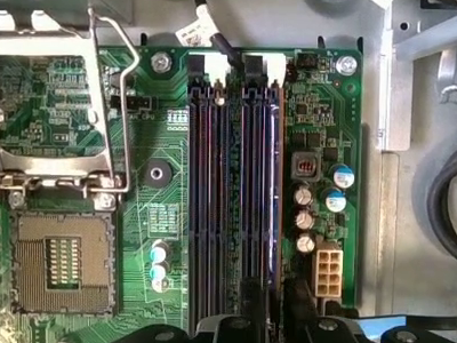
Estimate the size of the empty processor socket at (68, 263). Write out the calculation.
True size ~ 4.0 cm
Opposite edges: (14, 263), (113, 263)
Size in pixels = 113 - 14 = 99 px
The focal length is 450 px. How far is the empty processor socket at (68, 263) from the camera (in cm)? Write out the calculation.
Depth = focal length * true size / size in pixels = 450 * 4.0 / 99 = 18.2 cm
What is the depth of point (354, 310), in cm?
18.0
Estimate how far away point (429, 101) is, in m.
0.19
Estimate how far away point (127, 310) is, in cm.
18.5
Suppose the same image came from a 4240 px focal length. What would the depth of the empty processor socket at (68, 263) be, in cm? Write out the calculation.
Depth = focal length * true size / size in pixels = 4240 * 4.0 / 99 = 171.3 cm
